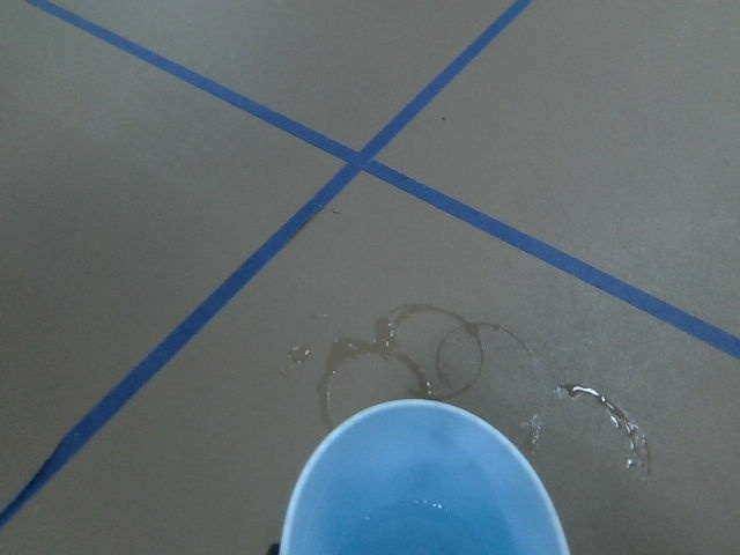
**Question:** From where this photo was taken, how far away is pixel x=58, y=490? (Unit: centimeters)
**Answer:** 21.3 cm

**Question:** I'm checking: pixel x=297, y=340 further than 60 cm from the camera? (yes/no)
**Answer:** no

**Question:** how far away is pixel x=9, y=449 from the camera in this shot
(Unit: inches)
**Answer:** 8.8 in

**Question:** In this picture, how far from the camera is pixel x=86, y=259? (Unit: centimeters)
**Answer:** 27.8 cm

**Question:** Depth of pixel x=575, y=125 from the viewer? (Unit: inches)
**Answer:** 12.4 in

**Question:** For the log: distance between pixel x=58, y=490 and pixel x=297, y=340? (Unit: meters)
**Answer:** 0.113 m

